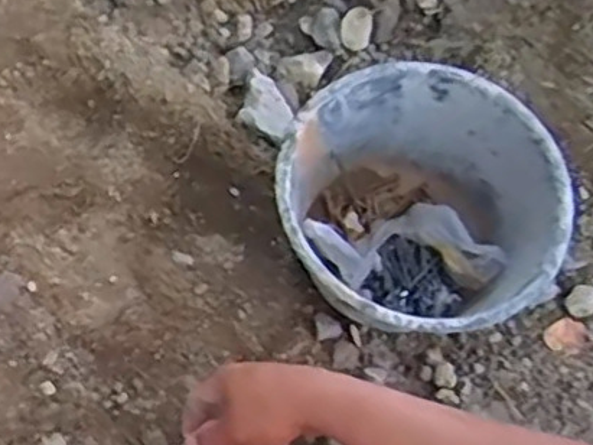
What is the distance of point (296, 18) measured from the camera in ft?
3.418

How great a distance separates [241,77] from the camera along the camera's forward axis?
3.234ft

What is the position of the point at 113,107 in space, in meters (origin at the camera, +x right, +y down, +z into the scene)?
(-0.195, -0.123, 0.903)

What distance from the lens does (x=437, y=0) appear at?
1.060 metres

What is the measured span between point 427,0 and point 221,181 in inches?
13.78

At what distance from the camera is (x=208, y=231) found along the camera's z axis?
2.993 feet

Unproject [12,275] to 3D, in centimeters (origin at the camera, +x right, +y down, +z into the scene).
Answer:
(-26.9, 5.0, 78.7)

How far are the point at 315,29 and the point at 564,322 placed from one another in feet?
1.429

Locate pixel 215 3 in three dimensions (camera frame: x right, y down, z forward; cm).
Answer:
(-9.6, -25.7, 101.4)

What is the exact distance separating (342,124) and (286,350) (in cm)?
23.6

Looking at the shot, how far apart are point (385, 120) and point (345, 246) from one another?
0.481 feet

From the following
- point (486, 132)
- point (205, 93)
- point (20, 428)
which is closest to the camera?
point (20, 428)

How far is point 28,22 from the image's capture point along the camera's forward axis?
0.929m

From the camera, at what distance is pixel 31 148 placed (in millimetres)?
865

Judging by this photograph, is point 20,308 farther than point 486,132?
No

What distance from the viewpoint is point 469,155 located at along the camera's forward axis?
2.986ft

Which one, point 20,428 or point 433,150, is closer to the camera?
point 20,428

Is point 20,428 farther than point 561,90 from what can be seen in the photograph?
No

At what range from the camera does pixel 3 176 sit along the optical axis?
32.86 inches

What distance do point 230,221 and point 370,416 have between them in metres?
0.369

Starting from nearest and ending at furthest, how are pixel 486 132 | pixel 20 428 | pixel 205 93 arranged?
pixel 20 428, pixel 486 132, pixel 205 93

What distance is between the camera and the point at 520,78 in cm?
103.2

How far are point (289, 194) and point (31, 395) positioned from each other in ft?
0.994
